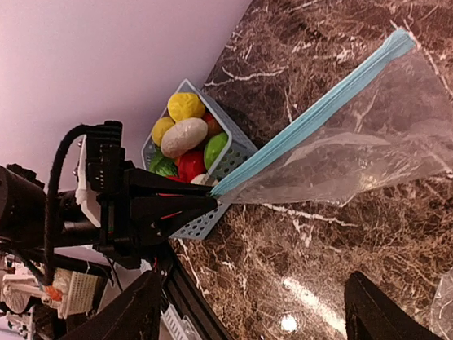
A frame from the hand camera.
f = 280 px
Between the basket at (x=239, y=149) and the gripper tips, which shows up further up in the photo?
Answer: the basket at (x=239, y=149)
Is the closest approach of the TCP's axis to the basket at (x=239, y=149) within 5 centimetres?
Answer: no
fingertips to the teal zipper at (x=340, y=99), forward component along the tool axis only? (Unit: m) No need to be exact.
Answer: 0.10 metres
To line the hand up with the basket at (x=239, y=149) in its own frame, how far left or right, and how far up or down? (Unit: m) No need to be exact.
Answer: left by 0.02 metres / down by 0.09 metres
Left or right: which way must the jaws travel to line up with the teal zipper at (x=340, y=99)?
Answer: right
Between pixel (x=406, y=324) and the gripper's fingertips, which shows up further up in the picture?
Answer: the gripper's fingertips
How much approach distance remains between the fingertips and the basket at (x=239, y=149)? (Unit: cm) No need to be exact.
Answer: 30 centimetres
